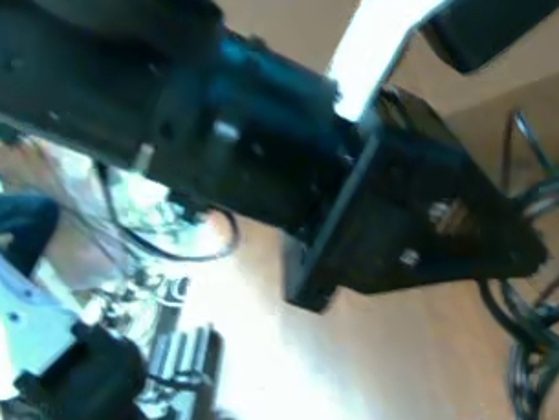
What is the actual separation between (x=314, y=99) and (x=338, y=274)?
0.185ft

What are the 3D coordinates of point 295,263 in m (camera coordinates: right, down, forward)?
(0.006, 0.018, 0.199)

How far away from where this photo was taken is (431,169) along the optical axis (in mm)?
181

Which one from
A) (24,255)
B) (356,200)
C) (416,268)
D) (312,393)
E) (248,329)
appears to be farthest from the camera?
(24,255)

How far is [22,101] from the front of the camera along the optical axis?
0.577ft

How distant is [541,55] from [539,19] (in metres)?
0.782

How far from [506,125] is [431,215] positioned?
26.21 inches

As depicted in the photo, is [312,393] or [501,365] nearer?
[501,365]

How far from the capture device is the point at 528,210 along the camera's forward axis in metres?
0.225

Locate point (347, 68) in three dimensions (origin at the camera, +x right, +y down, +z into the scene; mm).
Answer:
(23, -46, 195)

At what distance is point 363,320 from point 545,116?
416 mm

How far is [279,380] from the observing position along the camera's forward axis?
560 millimetres

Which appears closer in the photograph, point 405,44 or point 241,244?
point 405,44

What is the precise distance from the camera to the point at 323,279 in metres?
0.188

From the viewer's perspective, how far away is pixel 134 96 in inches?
7.02

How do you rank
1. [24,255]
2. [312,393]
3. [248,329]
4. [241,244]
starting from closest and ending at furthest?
1. [312,393]
2. [248,329]
3. [241,244]
4. [24,255]

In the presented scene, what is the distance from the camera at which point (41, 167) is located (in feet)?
8.106

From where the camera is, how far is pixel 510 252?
22.5cm

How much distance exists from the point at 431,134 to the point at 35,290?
322mm

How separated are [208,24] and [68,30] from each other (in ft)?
0.121

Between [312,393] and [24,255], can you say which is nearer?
[312,393]

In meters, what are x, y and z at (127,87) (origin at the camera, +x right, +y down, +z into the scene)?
(-0.042, -0.035, 0.178)

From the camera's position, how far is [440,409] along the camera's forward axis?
0.449m
